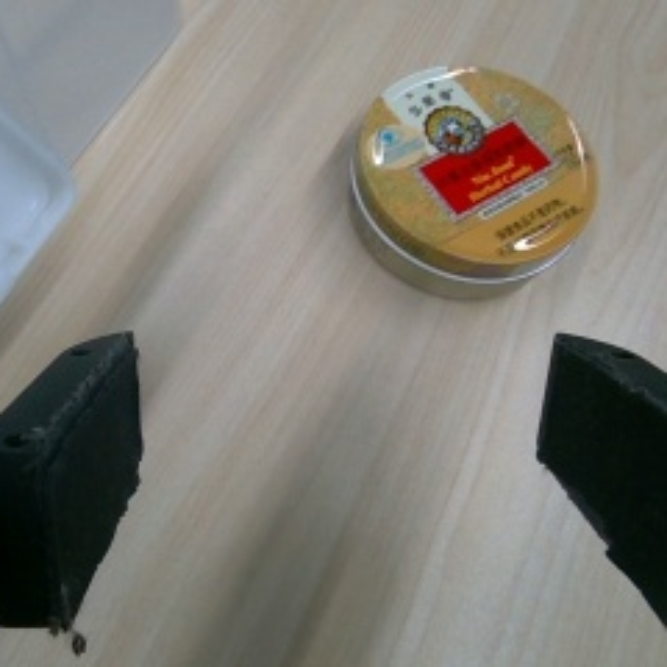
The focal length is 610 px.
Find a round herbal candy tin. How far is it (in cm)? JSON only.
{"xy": [473, 170], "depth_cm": 17.2}
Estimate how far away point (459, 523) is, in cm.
15.9
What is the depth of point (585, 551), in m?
0.158
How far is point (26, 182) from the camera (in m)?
0.123
